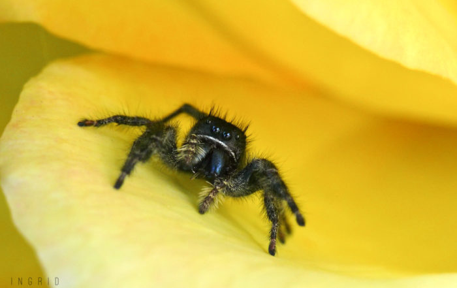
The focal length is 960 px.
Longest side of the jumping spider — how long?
Somewhere around 0.014 m.
